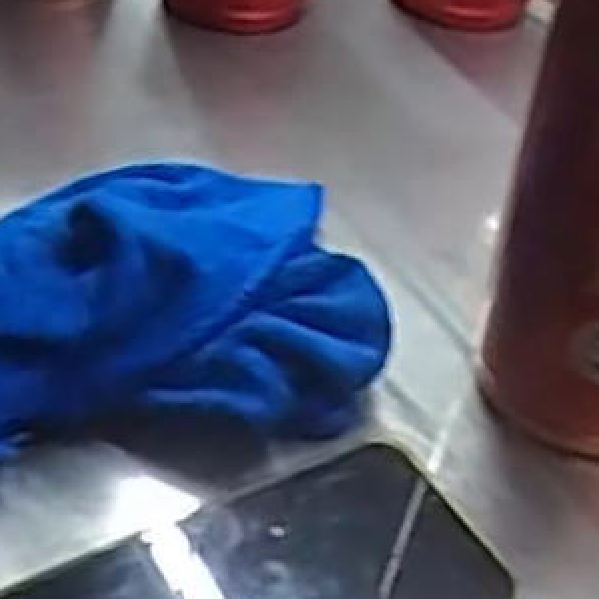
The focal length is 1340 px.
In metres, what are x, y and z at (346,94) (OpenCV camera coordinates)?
(0.021, -0.091, 0.592)

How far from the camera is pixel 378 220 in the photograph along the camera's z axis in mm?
542

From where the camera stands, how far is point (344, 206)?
1.786 feet

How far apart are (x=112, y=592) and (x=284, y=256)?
0.415ft

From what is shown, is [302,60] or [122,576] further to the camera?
[302,60]

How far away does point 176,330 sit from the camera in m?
0.423

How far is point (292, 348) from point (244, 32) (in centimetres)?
24.6

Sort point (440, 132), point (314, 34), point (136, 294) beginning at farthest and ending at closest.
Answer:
point (314, 34), point (440, 132), point (136, 294)

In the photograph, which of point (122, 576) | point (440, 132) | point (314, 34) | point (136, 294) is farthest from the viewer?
point (314, 34)

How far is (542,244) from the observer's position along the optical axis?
0.415 m

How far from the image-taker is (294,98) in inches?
23.24

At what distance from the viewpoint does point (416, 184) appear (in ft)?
1.811

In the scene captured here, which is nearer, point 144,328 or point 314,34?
point 144,328

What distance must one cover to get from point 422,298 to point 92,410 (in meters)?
0.138

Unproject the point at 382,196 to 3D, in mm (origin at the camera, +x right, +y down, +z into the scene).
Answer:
(34, -42, 552)

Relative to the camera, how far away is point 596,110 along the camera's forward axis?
1.268ft

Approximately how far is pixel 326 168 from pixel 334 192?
0.018 metres

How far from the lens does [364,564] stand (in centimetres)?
39.7

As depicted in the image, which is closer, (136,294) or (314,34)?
(136,294)

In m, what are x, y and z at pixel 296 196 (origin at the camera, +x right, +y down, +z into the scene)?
(-0.001, -0.039, 0.505)

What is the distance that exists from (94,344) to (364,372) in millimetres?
89

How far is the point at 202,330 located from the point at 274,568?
7.8cm

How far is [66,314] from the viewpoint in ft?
1.379
